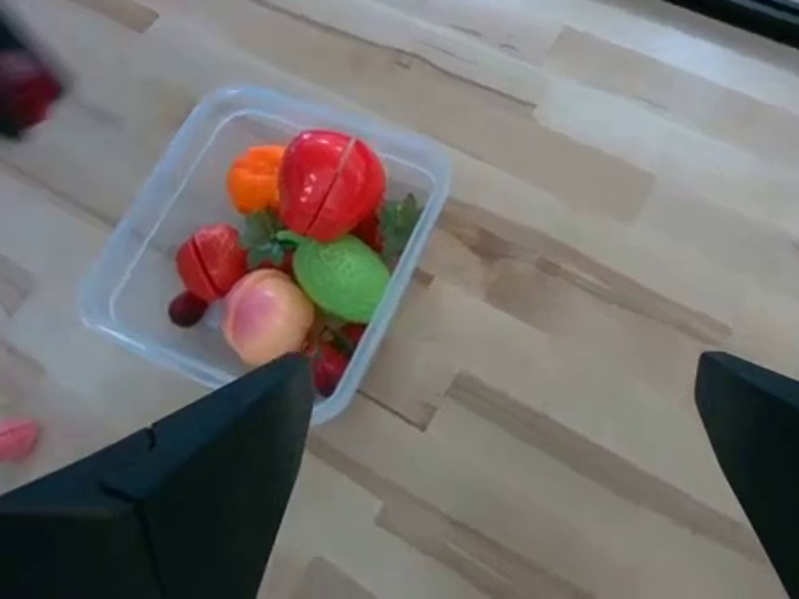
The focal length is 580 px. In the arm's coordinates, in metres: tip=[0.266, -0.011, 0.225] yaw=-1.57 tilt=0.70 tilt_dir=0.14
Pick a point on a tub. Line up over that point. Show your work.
Tub: pixel (136, 244)
Going straight down, the gripper lands at: (536, 446)
Gap right in the picture ≈ -0.228 m
Gap up in the picture ≈ 0.111 m
Picture right, in the arm's axes = (cos(yaw), sin(yaw)) = (cos(-1.57), sin(-1.57)) = (0.001, -1.000)
Picture up, in the arm's axes = (-sin(yaw), cos(yaw)) = (1.000, 0.001)
Move = gap right × picture right + gap up × picture up = -0.228 × (0.001, -1.000) + 0.111 × (1.000, 0.001) = (0.111, 0.228) m
Goal = tip + move = (0.266, -0.011) + (0.111, 0.228) = (0.377, 0.217) m
Distance to move = √(0.111² + 0.228²) = 0.254 m
Already lined up (within 0.02 m)? 0.254 ≥ 0.02, so no
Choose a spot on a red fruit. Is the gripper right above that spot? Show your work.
Red fruit: pixel (329, 179)
Going straight down, the gripper lands at: (536, 446)
Gap right in the picture ≈ -0.104 m
Gap up in the picture ≈ 0.134 m
Picture right, in the arm's axes = (cos(yaw), sin(yaw)) = (cos(-1.57), sin(-1.57)) = (0.001, -1.000)
Picture up, in the arm's axes = (-sin(yaw), cos(yaw)) = (1.000, 0.001)
Move = gap right × picture right + gap up × picture up = -0.104 × (0.001, -1.000) + 0.134 × (1.000, 0.001) = (0.134, 0.104) m
Goal = tip + move = (0.266, -0.011) + (0.134, 0.104) = (0.400, 0.093) m
Distance to move = √(0.134² + 0.104²) = 0.170 m
Lined up (within 0.02 m)? 0.170 ≥ 0.02, so no
